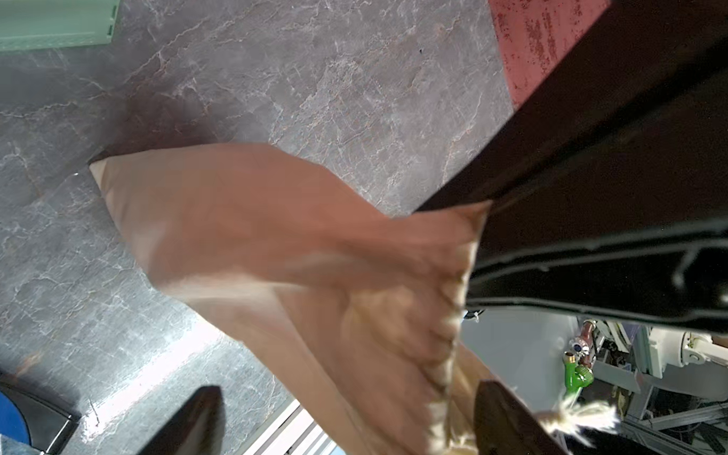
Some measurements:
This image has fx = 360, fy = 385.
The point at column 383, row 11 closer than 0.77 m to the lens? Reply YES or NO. YES
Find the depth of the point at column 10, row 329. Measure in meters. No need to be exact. 0.25 m
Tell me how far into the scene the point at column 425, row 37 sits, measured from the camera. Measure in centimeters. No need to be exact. 50 cm
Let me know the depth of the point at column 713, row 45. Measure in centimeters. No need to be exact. 6 cm
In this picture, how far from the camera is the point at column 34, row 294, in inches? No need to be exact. 10 in
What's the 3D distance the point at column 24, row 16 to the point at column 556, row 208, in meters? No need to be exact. 0.29 m
